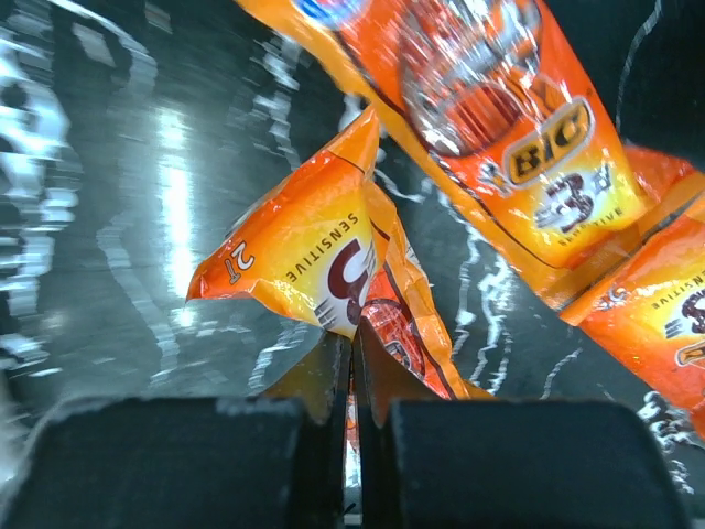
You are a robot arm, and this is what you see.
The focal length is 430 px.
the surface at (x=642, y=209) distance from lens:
0.15 meters
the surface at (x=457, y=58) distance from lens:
0.13 meters
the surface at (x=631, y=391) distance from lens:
0.21 meters
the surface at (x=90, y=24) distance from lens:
0.15 meters
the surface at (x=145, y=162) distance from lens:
0.16 meters
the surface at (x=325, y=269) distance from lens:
0.11 meters
